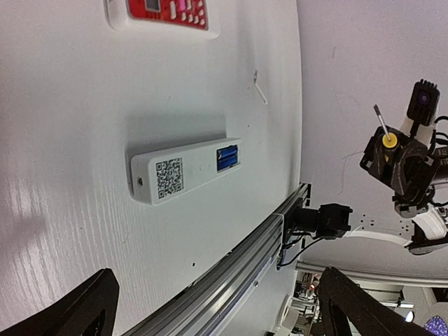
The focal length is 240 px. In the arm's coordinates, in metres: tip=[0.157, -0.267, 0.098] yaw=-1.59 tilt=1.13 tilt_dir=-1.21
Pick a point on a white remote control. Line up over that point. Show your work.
White remote control: pixel (202, 163)
Going straight down, the gripper lands at: (90, 238)
Gap right in the picture ≈ 0.099 m
Gap up in the picture ≈ 0.041 m
Picture right, in the arm's axes = (cos(yaw), sin(yaw)) = (cos(-1.59), sin(-1.59)) = (-0.019, -1.000)
Picture up, in the arm's axes = (-sin(yaw), cos(yaw)) = (1.000, -0.019)
Move = gap right × picture right + gap up × picture up = 0.099 × (-0.019, -1.000) + 0.041 × (1.000, -0.019) = (0.039, -0.100) m
Goal = tip + move = (0.157, -0.267) + (0.039, -0.100) = (0.196, -0.367) m
Length of the move = √(0.039² + (-0.100)²) = 0.107 m
Lined up before the move (within 0.02 m)? 0.107 ≥ 0.02, so no
